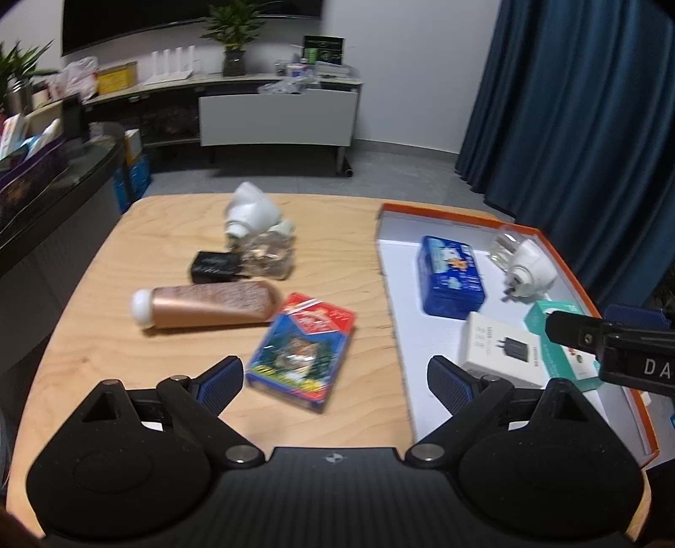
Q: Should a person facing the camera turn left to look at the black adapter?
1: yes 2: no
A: 2: no
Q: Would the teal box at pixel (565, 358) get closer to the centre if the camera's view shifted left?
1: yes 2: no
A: 2: no
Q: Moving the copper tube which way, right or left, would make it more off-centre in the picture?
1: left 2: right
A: 1: left
